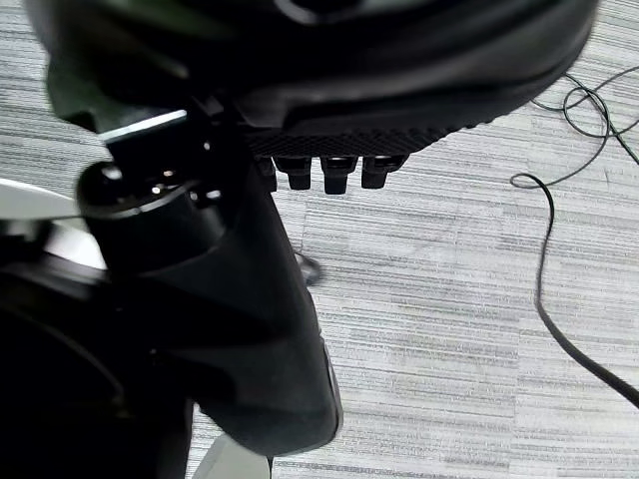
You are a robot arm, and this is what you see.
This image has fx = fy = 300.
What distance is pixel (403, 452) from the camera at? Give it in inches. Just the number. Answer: 25
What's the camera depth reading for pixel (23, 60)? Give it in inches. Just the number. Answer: 26
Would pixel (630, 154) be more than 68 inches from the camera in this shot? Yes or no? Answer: no
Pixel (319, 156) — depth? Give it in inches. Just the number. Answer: 3
